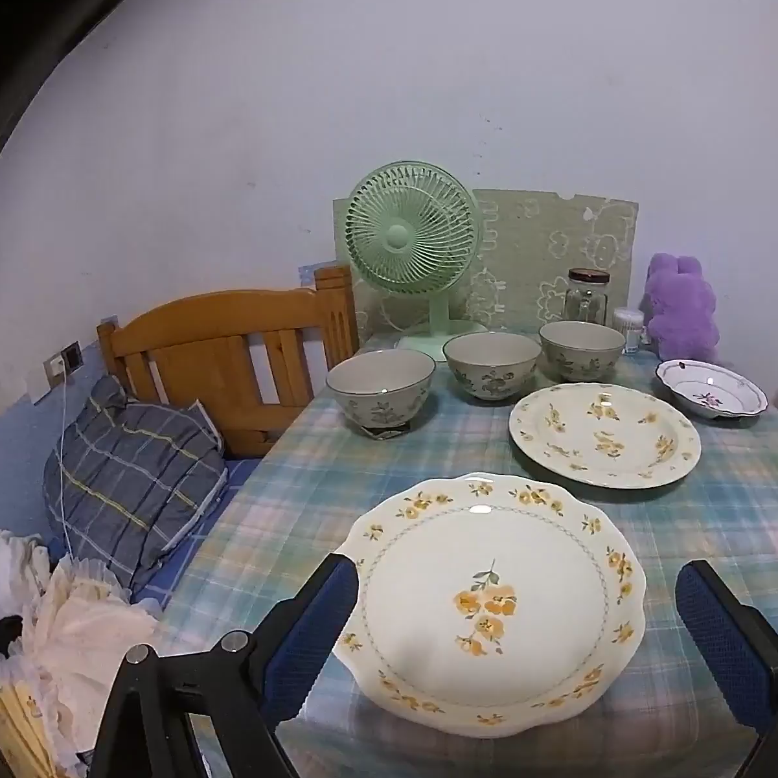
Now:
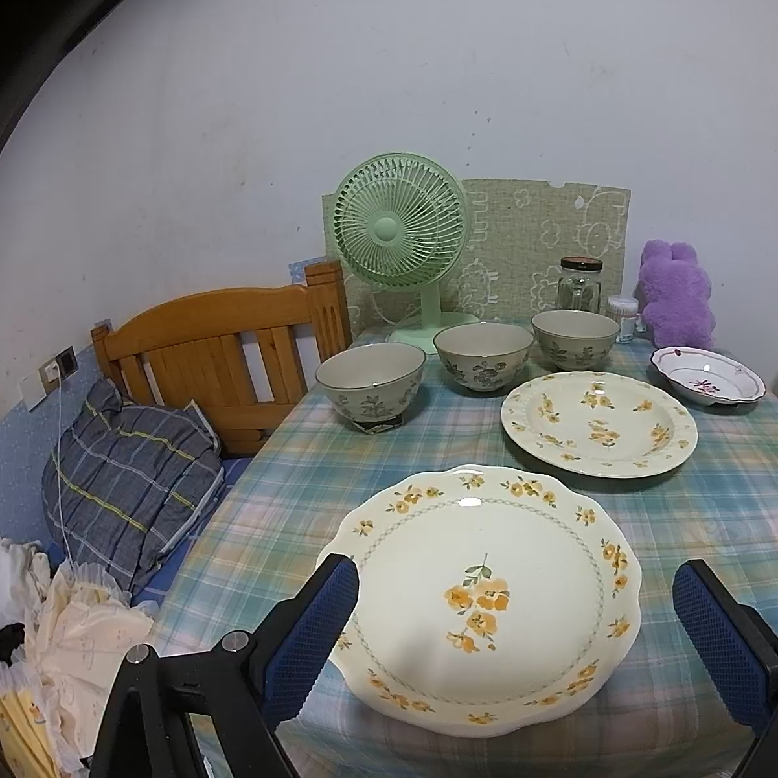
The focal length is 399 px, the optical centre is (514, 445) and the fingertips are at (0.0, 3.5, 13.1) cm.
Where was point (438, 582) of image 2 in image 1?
[447, 586]
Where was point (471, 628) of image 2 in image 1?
[479, 632]
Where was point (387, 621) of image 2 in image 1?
[396, 624]
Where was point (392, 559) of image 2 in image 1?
[402, 563]
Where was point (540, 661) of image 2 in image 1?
[546, 665]
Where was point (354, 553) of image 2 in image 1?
[362, 556]
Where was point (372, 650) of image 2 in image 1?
[382, 652]
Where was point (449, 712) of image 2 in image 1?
[458, 714]
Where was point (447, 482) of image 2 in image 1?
[457, 489]
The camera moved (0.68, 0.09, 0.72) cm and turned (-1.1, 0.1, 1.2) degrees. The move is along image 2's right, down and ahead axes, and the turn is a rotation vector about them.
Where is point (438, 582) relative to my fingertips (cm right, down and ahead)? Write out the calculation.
Same point in image 1: (447, 586)
Lens distortion: small
With the camera's turn undone = (447, 586) rotated by (1.1, -0.1, -1.2) degrees = (450, 579)
Disparity in x = 450 - 438 = 12 px
Pixels from centre = 450 - 514 = -64 px
Depth = (focal length × move right - pixels from centre × move ahead) / disparity = (399 × 0.68 - (-64) × 0.72) / 12 = (271.32 - (-46.08)) / 12 = 317.4 / 12 = 26.4 cm
Right of the camera ≈ -5.3 cm
Down from the camera ≈ 9.6 cm
From the fingertips = (right, down, depth) - fingertips = (-5.3, 9.6, 26.4) - (0.0, 3.5, 13.1) = (-5.3, 6.1, 13.3) cm
Between the fingers? no
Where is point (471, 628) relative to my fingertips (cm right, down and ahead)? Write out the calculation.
Same point in image 1: (479, 632)
Lens distortion: too large to triangulate
Depth ≈ 23.8 cm
Right of the camera ≈ -2.8 cm
Down from the camera ≈ 11.9 cm
From the fingertips = (right, down, depth) - fingertips = (-2.8, 11.9, 23.8) - (0.0, 3.5, 13.1) = (-2.8, 8.4, 10.7) cm
Between the fingers? no
